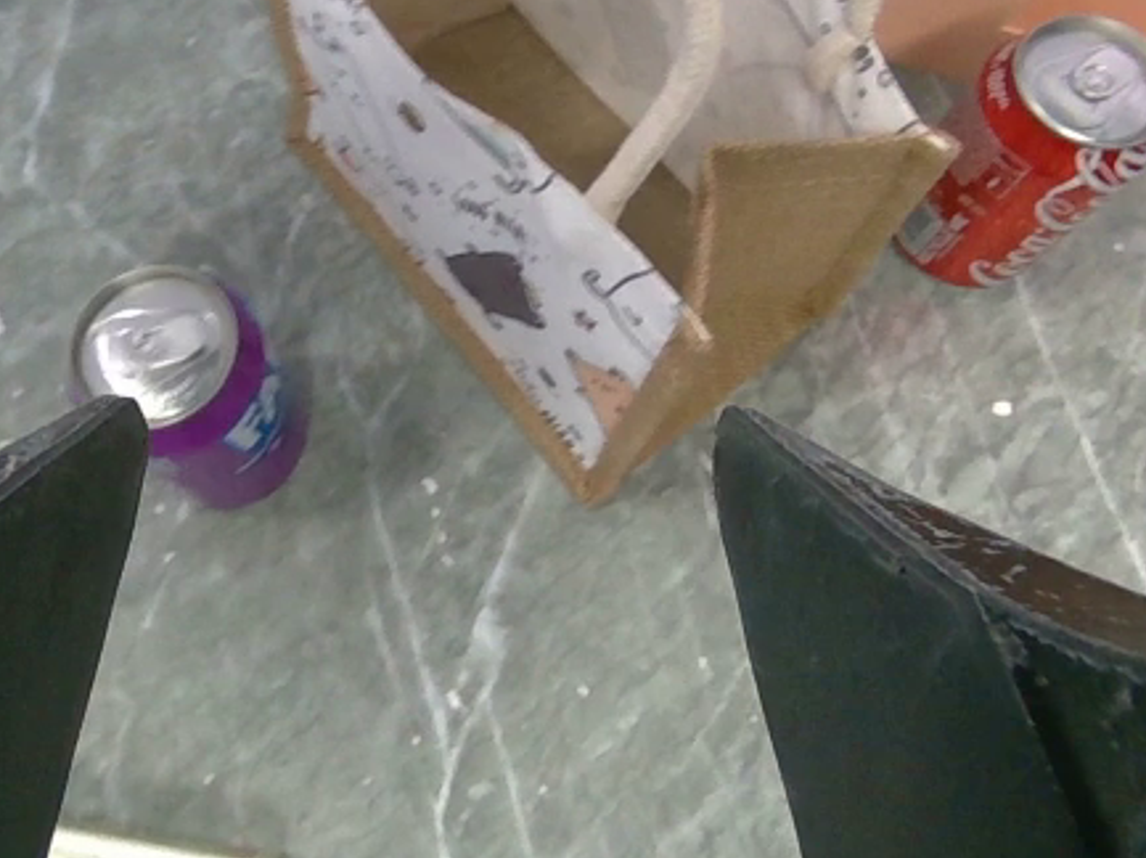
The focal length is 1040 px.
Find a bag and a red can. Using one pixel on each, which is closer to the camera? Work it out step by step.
Bag: at (501, 38), depth ≈ 49.4 cm
Red can: at (1059, 125), depth ≈ 34.6 cm
Depths: 34.6 < 49.4
Answer: red can
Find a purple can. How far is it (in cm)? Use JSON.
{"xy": [165, 337], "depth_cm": 32.7}
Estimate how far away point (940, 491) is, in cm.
41.4
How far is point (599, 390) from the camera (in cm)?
35.7
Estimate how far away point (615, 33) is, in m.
0.44
